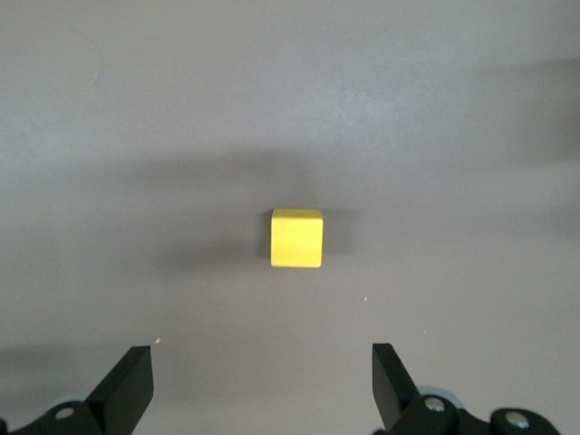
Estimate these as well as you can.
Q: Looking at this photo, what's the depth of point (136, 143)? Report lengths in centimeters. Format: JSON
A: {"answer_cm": 39.3}
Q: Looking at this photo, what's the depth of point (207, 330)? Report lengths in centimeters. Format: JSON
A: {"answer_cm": 43.8}
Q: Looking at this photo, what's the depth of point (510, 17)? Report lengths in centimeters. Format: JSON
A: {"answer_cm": 36.4}
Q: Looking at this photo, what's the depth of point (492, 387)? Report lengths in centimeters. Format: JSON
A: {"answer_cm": 45.1}
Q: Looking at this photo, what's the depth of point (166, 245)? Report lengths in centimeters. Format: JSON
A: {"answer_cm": 41.7}
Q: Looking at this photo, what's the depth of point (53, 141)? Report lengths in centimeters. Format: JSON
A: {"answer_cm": 39.3}
